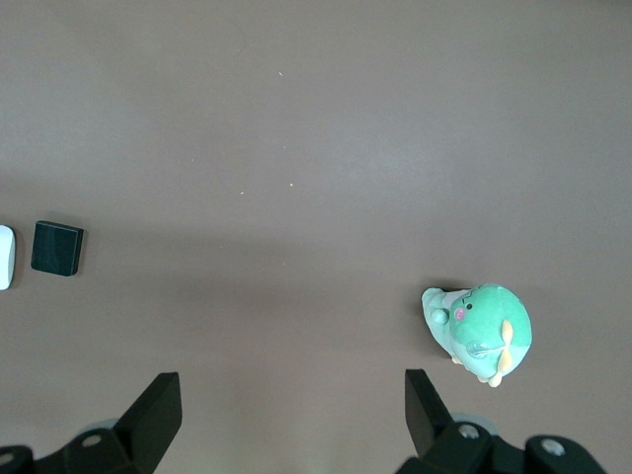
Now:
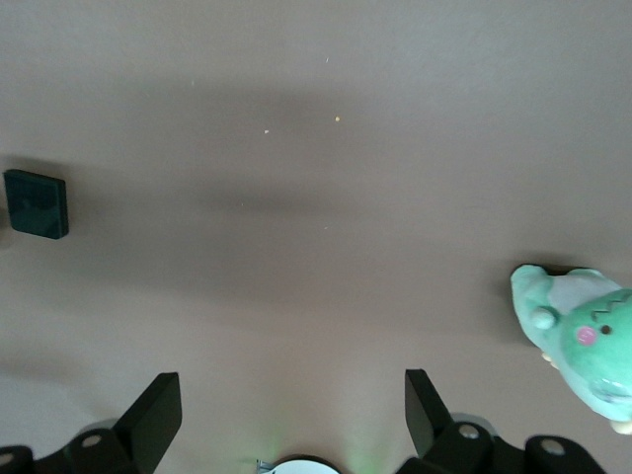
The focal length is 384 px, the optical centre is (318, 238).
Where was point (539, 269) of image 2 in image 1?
[439, 289]
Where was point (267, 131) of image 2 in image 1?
[242, 193]
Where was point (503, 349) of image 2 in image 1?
[425, 361]
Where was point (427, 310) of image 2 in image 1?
[363, 329]
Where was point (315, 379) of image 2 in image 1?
[275, 401]
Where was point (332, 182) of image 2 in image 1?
[288, 228]
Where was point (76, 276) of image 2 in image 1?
[74, 312]
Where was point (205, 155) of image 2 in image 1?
[196, 210]
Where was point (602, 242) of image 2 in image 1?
[479, 268]
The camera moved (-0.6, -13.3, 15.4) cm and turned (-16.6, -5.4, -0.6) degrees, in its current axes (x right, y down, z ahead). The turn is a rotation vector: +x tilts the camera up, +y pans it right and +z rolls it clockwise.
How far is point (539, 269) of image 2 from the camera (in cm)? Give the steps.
Match in image 1: (439, 289)
Lens distortion: small
Without the rotation = (439, 289) rotated by (16.6, 5.4, 0.6) degrees = (481, 178)
Parallax in y = 178 − 269 = -91 px
Pixels from centre = 178 − 238 = -60 px
Depth = (focal length × move down − pixels from centre × move ahead) ÷ parallax = (384 × (-13.3) − (-60) × 15.4) ÷ (-91) = (-5107.2 − (-924)) ÷ (-91) = -4183.2 ÷ (-91) = 46.0 cm
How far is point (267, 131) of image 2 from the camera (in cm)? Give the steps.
Match in image 1: (242, 193)
Lens distortion: small
Without the rotation = (242, 193) rotated by (16.6, 5.4, 0.6) degrees = (276, 74)
Parallax in y = 74 − 131 = -57 px
Pixels from centre = 74 − 238 = -164 px
Depth = (focal length × move down − pixels from centre × move ahead) ÷ parallax = (384 × (-13.3) − (-164) × 15.4) ÷ (-57) = (-5107.2 − (-2525.6)) ÷ (-57) = -2581.6 ÷ (-57) = 45.3 cm
